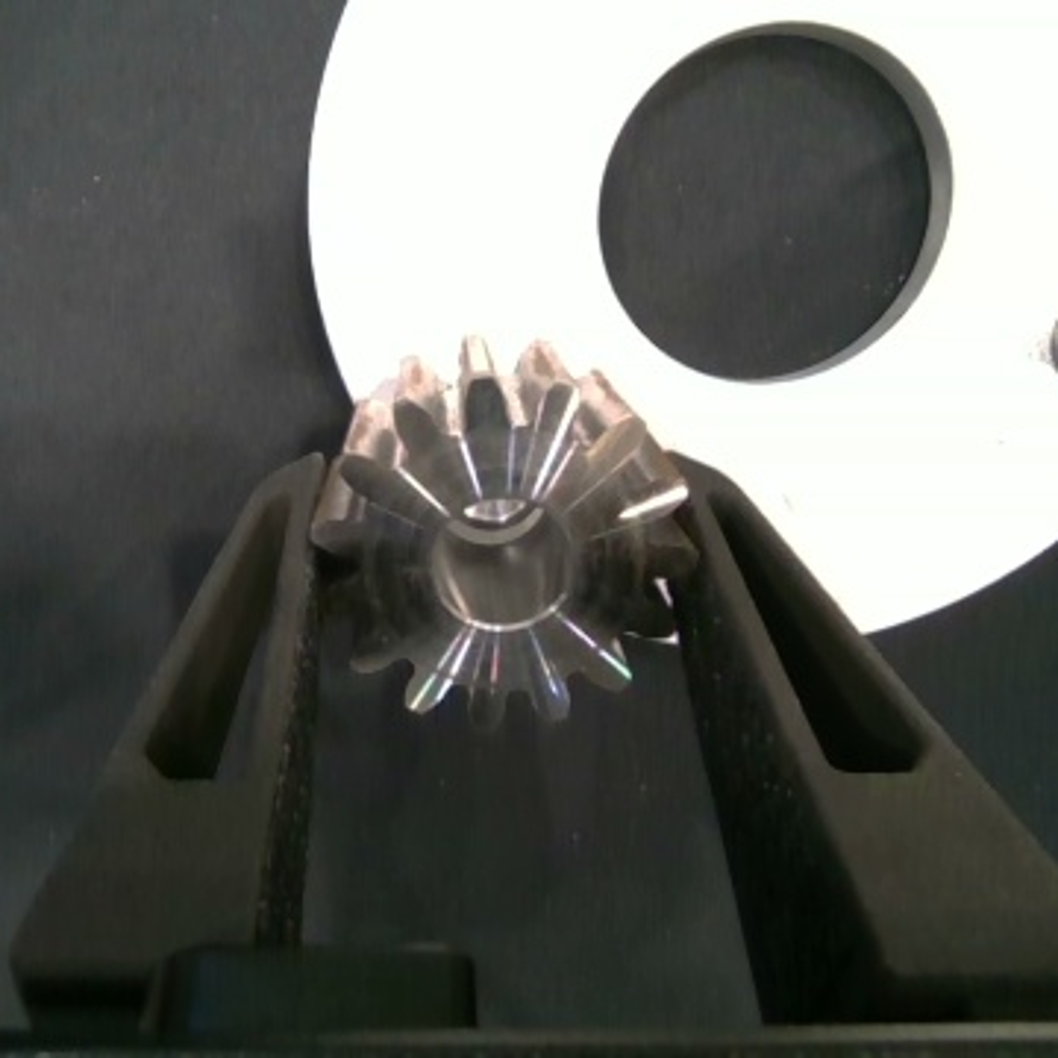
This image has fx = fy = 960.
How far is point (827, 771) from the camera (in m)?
0.08
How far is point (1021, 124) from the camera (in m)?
0.13
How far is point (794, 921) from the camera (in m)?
0.08
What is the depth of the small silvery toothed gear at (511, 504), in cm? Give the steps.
Actual span ≈ 4.1 cm
Edge pixels: (412, 709), (573, 379)
Span in pixels = √((573 - 412)² + (709 - 379)²) = 367 px
Depth = focal length × actual span / span in pixels = 960 × 4.1 / 367 = 10.7 cm
